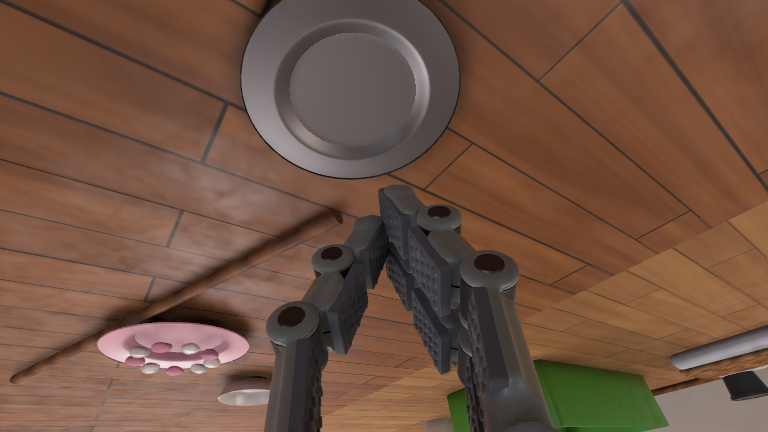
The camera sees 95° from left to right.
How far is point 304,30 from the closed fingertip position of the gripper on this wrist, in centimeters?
12.5

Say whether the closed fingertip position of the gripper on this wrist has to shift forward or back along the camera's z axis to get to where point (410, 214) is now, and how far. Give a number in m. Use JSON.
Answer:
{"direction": "back", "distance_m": 0.026}

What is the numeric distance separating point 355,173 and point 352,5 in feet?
0.387

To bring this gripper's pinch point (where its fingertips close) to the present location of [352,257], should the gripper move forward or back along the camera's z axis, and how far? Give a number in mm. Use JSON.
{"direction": "back", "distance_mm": 22}

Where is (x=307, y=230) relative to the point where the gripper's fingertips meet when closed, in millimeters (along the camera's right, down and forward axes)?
(-70, 3, 172)

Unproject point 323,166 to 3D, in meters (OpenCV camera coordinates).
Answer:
(-0.045, -0.037, 0.262)

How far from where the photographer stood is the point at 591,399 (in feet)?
2.587

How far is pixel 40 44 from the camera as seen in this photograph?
0.614 ft

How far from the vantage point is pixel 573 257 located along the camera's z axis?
1.421 feet

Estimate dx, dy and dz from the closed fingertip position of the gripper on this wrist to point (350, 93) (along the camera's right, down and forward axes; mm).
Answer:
(-22, -89, 78)

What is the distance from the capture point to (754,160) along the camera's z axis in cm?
32.8

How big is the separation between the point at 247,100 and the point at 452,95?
129 millimetres

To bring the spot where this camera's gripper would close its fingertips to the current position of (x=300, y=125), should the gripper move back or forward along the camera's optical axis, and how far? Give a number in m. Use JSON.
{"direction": "forward", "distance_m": 0.091}

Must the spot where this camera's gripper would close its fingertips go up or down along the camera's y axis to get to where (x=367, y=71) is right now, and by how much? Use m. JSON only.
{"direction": "up", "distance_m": 0.099}

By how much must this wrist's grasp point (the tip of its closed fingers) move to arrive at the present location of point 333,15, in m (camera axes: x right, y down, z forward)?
(-0.027, -0.115, 0.038)

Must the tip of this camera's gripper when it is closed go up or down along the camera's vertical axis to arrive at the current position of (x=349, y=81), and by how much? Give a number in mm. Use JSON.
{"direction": "up", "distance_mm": 94}

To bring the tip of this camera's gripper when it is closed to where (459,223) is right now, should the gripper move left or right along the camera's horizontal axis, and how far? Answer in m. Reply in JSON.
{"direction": "right", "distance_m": 0.023}

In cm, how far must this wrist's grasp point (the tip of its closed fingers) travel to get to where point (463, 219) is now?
21.7

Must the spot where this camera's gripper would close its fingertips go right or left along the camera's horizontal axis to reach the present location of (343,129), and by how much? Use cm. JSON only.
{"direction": "left", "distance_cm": 2.9}

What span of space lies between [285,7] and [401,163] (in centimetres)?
12.8
